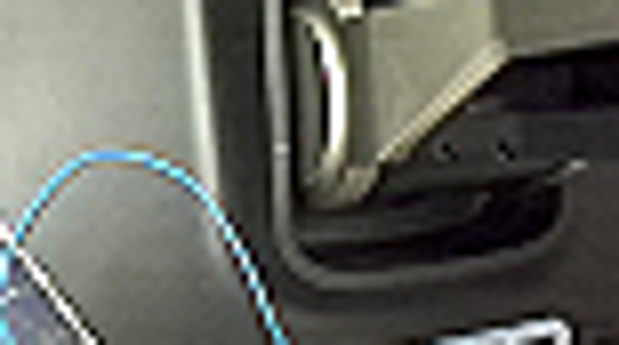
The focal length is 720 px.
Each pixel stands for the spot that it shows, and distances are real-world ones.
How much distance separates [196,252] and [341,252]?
9.4 centimetres

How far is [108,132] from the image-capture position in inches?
15.88

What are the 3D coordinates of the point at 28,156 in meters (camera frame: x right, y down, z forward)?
(-0.152, -0.009, 0.382)

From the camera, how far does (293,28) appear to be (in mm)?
395

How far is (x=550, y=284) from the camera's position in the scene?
0.517 metres

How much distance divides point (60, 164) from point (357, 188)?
6.40 inches

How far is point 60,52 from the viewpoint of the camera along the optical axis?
0.393m

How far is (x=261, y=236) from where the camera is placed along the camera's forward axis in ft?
1.359

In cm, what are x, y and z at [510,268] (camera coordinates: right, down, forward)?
(13.4, 6.4, 50.1)

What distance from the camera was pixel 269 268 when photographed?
426 millimetres

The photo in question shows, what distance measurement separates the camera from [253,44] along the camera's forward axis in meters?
0.403

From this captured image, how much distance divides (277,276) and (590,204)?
0.242 m

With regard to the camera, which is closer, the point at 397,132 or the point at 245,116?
the point at 397,132

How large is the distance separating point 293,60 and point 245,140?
0.054 m

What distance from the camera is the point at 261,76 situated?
40.1 cm

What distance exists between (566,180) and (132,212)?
0.927 feet

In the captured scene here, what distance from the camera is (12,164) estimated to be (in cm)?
37.8

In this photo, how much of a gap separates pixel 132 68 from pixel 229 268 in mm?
130

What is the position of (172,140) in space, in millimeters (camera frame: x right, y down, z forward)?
(-80, -19, 419)
